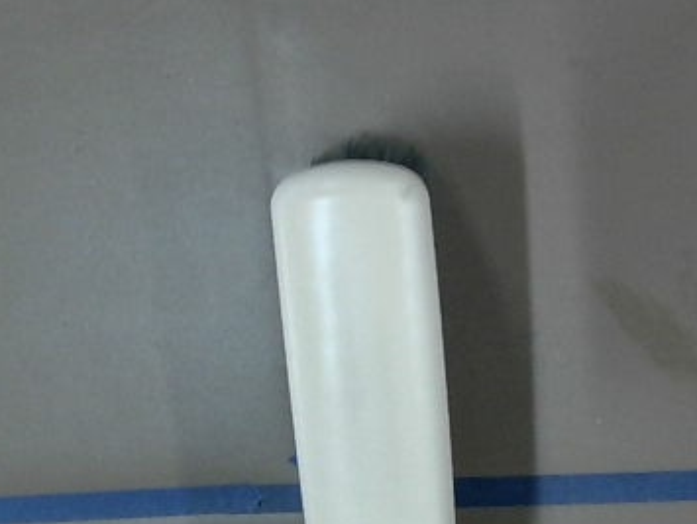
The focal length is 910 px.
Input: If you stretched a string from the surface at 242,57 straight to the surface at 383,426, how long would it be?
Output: Approximately 11.4 centimetres.
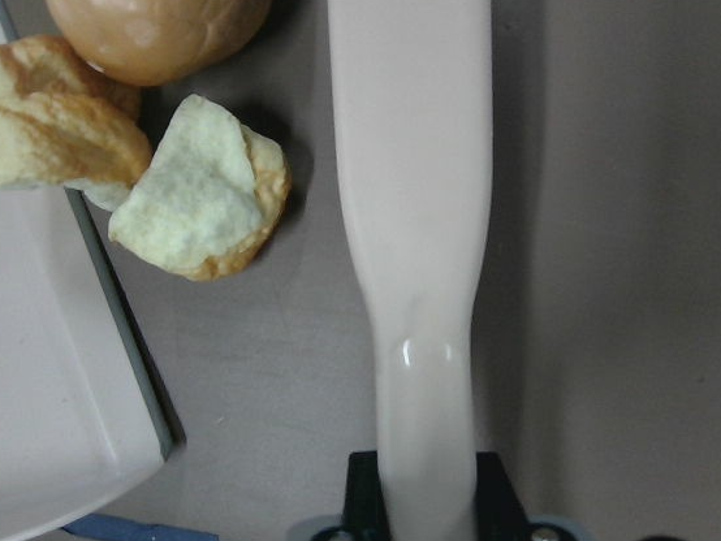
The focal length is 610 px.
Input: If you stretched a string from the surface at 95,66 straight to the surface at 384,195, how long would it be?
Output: Approximately 11.3 centimetres.
